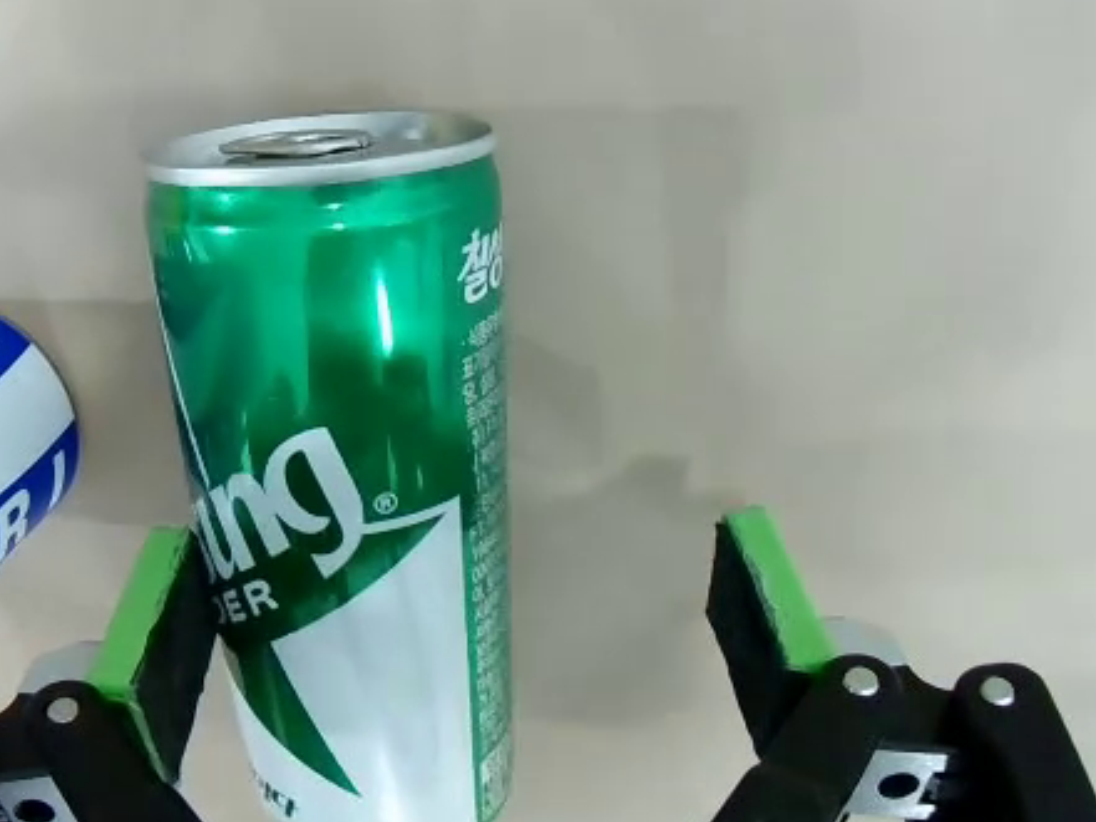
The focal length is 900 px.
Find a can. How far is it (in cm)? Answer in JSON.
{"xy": [326, 249], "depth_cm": 10.3}
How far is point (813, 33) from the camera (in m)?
0.138
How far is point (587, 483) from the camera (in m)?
0.168
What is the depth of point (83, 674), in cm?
9.8
